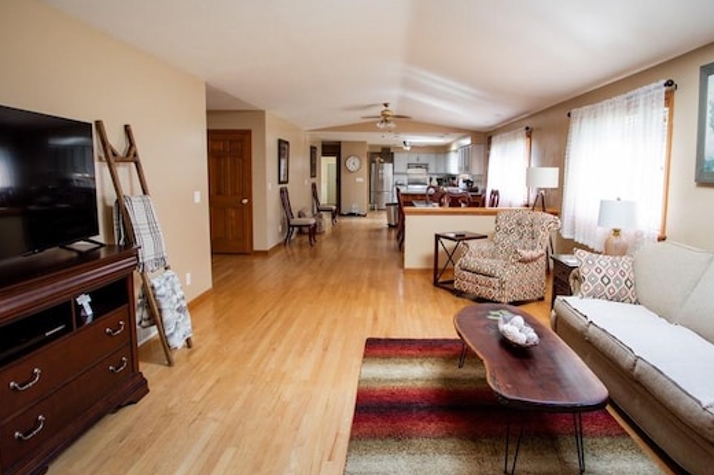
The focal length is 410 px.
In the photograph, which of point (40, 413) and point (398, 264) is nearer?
point (40, 413)

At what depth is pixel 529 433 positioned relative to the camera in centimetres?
215

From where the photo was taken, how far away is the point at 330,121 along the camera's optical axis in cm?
878

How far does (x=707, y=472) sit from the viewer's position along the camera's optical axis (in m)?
1.61

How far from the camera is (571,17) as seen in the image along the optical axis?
2.69 meters

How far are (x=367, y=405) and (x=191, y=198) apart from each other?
2.95 meters

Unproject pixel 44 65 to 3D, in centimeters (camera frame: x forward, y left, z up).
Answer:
(253, 182, 102)

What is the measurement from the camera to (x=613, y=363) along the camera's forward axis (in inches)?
89.9

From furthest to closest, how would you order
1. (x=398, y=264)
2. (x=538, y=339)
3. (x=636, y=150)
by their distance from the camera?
(x=398, y=264) → (x=636, y=150) → (x=538, y=339)

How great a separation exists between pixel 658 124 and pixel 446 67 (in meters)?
2.25

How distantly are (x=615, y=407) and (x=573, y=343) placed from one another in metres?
0.51

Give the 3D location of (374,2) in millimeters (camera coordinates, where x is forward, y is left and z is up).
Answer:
(2972, -133, 1740)

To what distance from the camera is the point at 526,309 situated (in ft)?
13.6

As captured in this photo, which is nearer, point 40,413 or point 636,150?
point 40,413

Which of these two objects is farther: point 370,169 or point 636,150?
point 370,169

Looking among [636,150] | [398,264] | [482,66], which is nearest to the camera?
[636,150]

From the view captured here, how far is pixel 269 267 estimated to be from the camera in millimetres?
6227

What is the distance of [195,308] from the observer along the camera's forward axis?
441 centimetres

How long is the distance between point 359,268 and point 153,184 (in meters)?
3.11

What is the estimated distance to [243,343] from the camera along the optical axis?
347 cm

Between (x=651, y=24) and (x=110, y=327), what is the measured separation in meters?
3.88

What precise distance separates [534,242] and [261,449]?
11.3ft

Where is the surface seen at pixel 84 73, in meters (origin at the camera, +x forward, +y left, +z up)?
(2.84, 1.80, 1.09)
